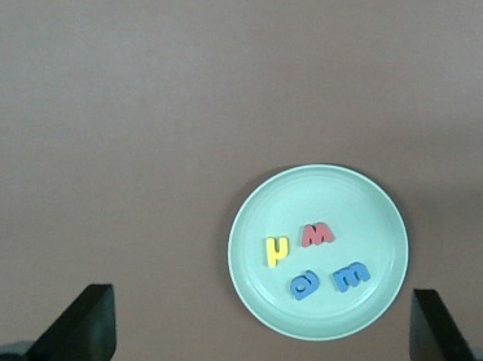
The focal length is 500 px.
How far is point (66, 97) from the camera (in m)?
0.560
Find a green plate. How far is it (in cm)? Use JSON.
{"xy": [325, 192], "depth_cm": 57.1}
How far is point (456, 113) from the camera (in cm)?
57.6
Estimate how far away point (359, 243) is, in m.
0.576
